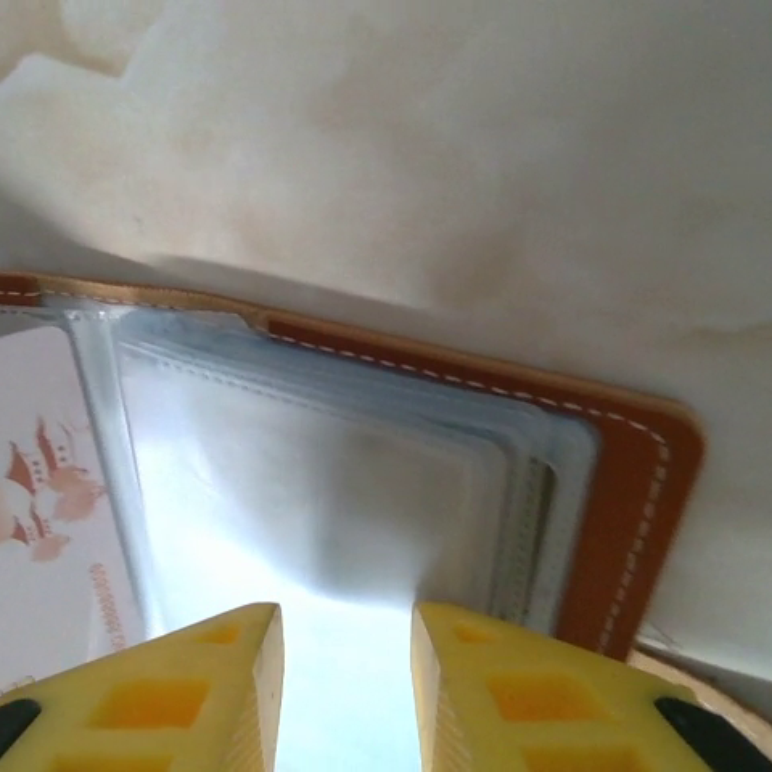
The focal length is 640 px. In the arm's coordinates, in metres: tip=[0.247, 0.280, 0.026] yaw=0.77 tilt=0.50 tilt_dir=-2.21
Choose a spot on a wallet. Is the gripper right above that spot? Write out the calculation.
Wallet: at (388, 470)
Going straight down, the gripper lands at: (360, 613)
Offset right in the image ~ 0.005 m
Offset up in the image ~ 0.029 m
Image right, in the arm's axes = (cos(yaw), sin(yaw)) = (cos(0.77), sin(0.77)) = (0.718, 0.696)
Image up, in the arm's axes = (-sin(yaw), cos(yaw)) = (-0.696, 0.718)
Move = offset right * image right + offset up * image up = 0.005 * (0.718, 0.696) + 0.029 * (-0.696, 0.718) = (-0.017, 0.024) m
Goal = tip + move = (0.247, 0.280) + (-0.017, 0.024) = (0.230, 0.304) m
Distance to move = sqrt((-0.017)**2 + 0.024**2) = 0.029 m
Lined up (within 0.02 m)? 0.029 >= 0.02, so no
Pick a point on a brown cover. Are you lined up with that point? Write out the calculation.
Brown cover: at (653, 446)
Going straight down, the gripper lands at: (360, 613)
Offset right in the image ~ 0.033 m
Offset up in the image ~ 0.035 m
Image right, in the arm's axes = (cos(yaw), sin(yaw)) = (cos(0.77), sin(0.77)) = (0.718, 0.696)
Image up, in the arm's axes = (-sin(yaw), cos(yaw)) = (-0.696, 0.718)
Move = offset right * image right + offset up * image up = 0.033 * (0.718, 0.696) + 0.035 * (-0.696, 0.718) = (-0.001, 0.048) m
Goal = tip + move = (0.247, 0.280) + (-0.001, 0.048) = (0.246, 0.328) m
Distance to move = sqrt((-0.001)**2 + 0.048**2) = 0.048 m
Lined up (within 0.02 m)? 0.048 >= 0.02, so no
